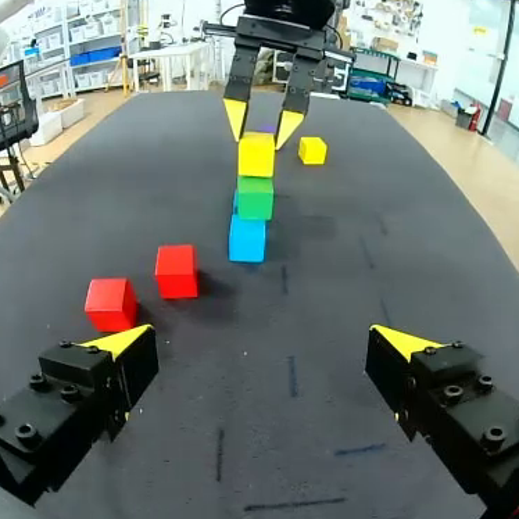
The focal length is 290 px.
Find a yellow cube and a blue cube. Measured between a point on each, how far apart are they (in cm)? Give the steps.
Yellow cube: pixel (256, 146), depth ≈ 23.8 cm
Blue cube: pixel (246, 233), depth ≈ 24.6 cm
Gap across the image ≈ 7.3 cm
Depth gap = 24.6 - 23.8 = 0.8 cm
Straight-line distance = √(gap across the image² + depth gap²) = √(7.3² + 0.8²) = 7.3 cm
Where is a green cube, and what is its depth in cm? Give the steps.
Location: (253, 189)
Edge pixels: (255, 178), (255, 219)
Apparent span = 219 - 178 = 41 px
True span ≈ 3.6 cm
Depth = focal length · true span / apparent span = 290 · 3.6 / 41 = 25.5 cm
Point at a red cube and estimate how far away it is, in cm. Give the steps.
Location: (175, 261)
Edge pixels: (174, 246), (177, 298)
Apparent span = √((177 - 174)² + (298 - 246)²) = 52 px
True span ≈ 4.0 cm
Depth = focal length · true span / apparent span = 290 · 4.0 / 52 = 22.3 cm
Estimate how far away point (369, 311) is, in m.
0.226
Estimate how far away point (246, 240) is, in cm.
24.7
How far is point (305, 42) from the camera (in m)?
0.212
